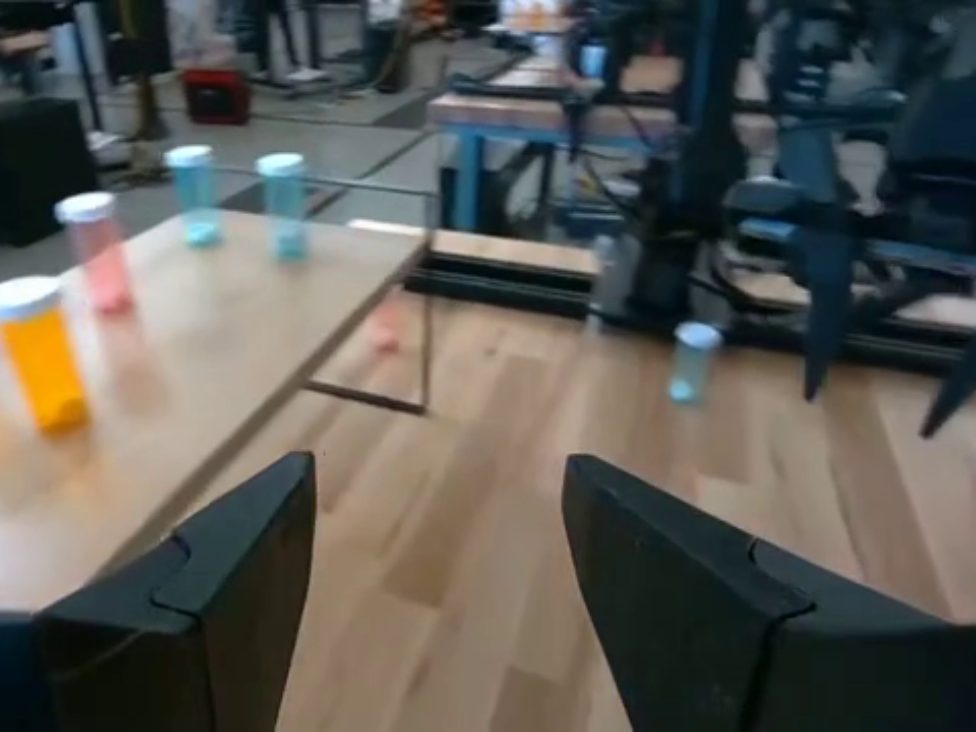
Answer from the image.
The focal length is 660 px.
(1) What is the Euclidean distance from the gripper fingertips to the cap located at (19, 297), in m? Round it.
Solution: The separation between the fingertips and the cap located at (19, 297) measures 0.21 metres.
